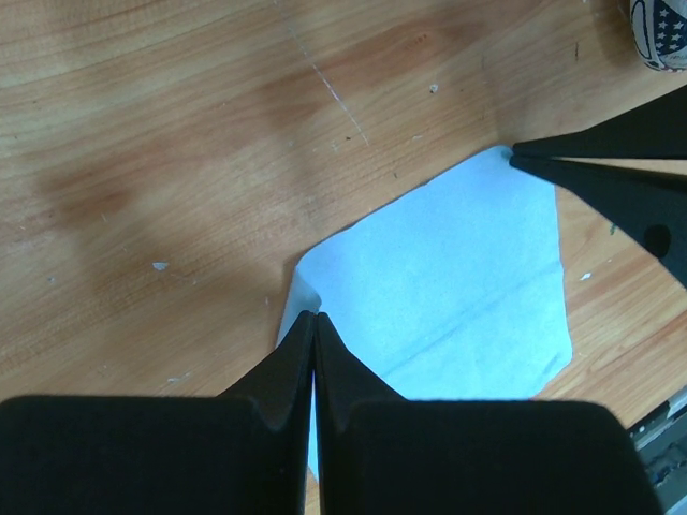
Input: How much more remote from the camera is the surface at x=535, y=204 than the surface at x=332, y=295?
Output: 3.1 centimeters
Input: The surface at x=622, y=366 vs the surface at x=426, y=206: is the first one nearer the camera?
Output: no
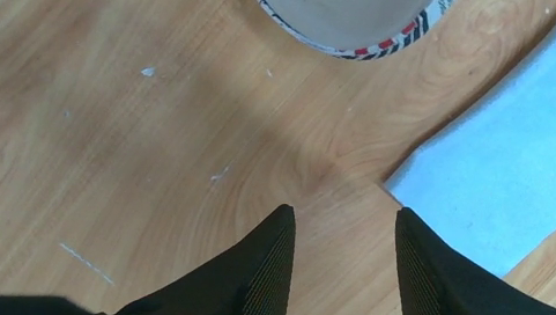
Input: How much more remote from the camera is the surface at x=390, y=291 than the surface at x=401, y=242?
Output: 6.8 centimeters
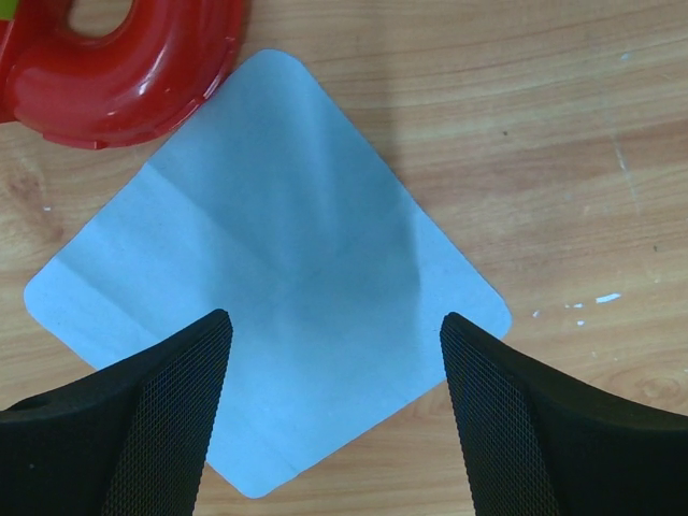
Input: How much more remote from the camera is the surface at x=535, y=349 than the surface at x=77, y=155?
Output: 2.8 centimeters
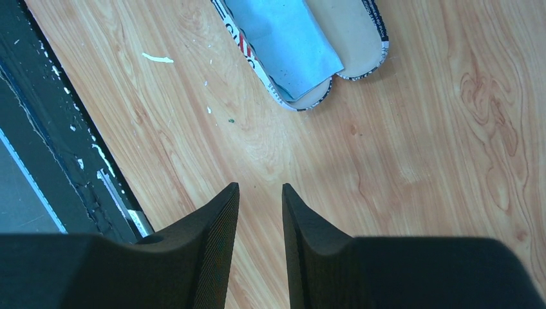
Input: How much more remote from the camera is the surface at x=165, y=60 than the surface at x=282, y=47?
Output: 4.2 centimeters
